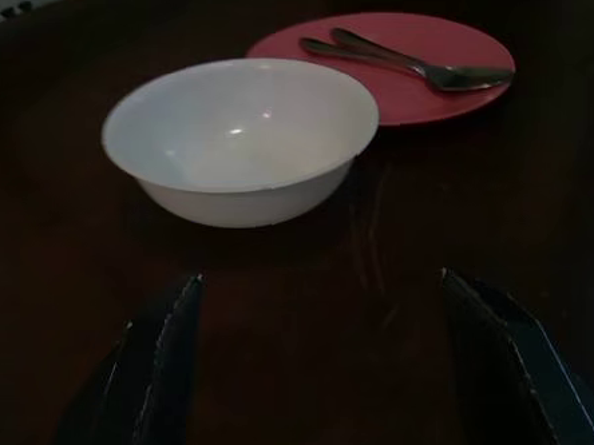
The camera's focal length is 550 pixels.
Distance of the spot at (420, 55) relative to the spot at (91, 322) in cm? About 35.2 cm.
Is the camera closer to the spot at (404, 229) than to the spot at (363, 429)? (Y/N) N
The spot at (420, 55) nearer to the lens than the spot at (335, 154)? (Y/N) N
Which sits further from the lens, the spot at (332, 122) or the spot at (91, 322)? The spot at (332, 122) is the farther one.
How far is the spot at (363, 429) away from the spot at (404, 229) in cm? Best guess: 12.6 cm.
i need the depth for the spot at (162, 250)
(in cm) Roughly 31.2 cm from the viewpoint.
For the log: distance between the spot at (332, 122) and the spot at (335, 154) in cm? 2.7 cm or so.
